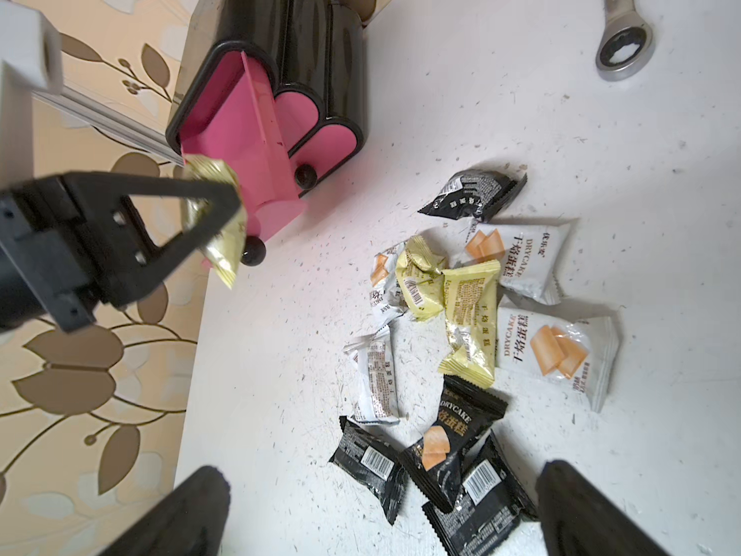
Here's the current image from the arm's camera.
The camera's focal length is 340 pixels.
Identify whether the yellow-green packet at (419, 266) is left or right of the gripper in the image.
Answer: Right
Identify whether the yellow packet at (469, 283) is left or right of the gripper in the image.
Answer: Right
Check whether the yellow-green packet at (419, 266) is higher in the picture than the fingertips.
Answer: Yes
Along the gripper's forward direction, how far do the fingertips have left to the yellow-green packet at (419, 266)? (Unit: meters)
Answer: 0.22 m
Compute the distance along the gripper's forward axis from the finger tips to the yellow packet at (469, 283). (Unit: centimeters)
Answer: 17 cm
